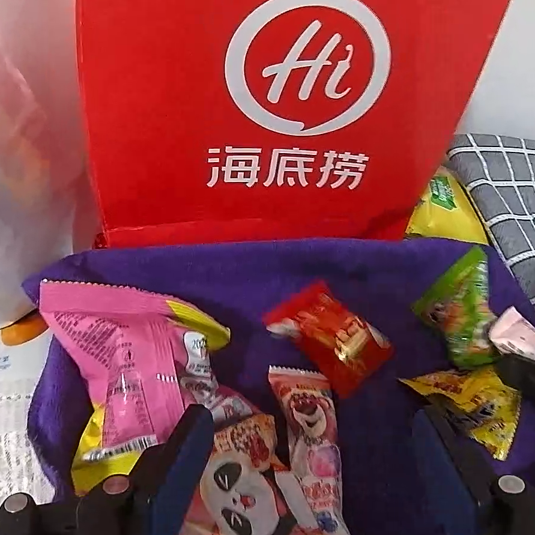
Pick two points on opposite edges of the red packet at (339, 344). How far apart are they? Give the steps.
Physical size: about 6.8 cm
Opposite edges: (290, 298), (370, 374)
Size in the image = sqrt((370 - 290)^2 + (374 - 298)^2) = 110 px
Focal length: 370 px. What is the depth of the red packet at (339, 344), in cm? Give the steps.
Depth = focal length * physical size / size in the image = 370 * 6.8 / 110 = 22.9 cm
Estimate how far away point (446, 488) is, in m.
0.08
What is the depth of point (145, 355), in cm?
14.3
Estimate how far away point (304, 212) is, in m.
0.23
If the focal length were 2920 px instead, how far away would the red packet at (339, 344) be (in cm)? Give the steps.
Depth = focal length * physical size / size in the image = 2920 * 6.8 / 110 = 180.5 cm
